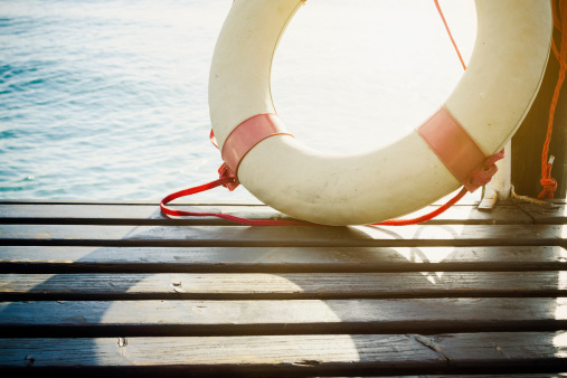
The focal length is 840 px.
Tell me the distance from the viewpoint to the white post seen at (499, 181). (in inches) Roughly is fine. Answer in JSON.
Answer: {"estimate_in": 75}
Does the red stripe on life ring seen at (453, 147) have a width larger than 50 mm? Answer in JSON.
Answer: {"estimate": true}
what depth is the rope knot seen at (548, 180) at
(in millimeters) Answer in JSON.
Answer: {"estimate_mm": 1900}
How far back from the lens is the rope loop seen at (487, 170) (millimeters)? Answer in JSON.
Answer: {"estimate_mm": 1625}
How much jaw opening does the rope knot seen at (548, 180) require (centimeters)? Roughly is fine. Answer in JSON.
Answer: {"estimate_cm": 4}
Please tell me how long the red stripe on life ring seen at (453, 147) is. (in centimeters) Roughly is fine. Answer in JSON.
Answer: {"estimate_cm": 16}
